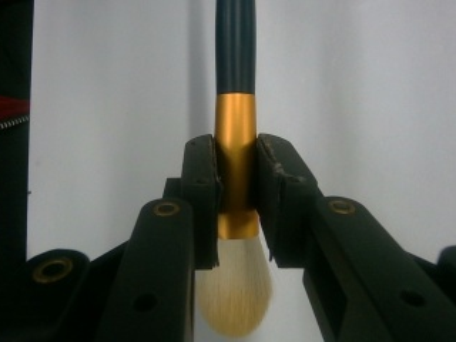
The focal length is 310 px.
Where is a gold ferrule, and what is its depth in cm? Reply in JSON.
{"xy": [235, 104], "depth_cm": 8.6}
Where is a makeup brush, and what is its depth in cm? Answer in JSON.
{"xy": [232, 287], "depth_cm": 9.1}
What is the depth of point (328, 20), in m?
0.192
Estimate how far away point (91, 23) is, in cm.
21.3
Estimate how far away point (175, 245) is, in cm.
6.0
